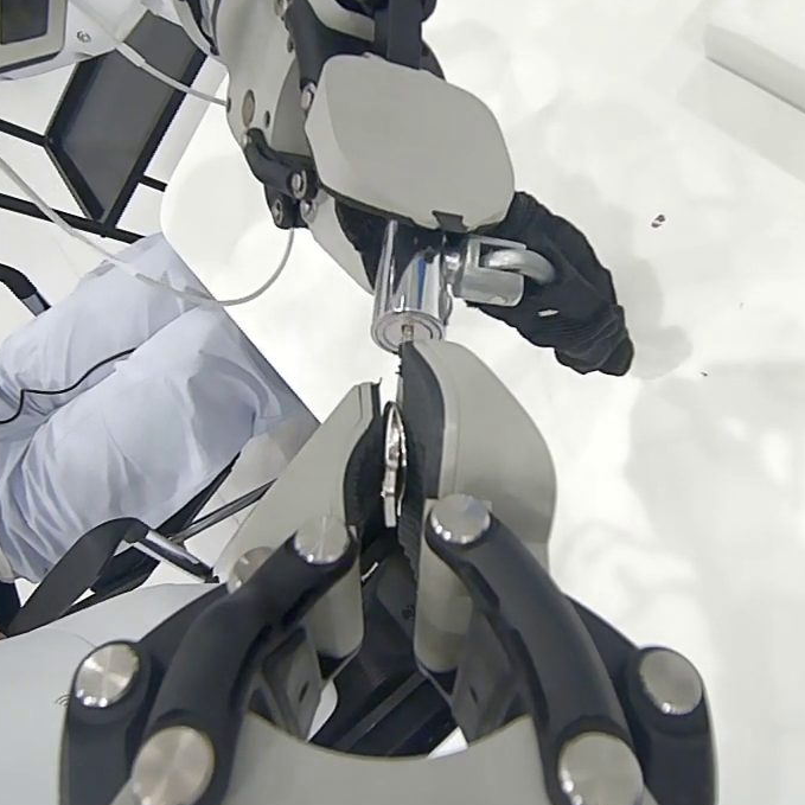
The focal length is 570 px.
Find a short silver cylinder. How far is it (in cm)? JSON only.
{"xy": [414, 302], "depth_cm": 14.5}
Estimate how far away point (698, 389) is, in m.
0.362
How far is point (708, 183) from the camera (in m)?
0.366
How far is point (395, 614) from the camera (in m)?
0.828
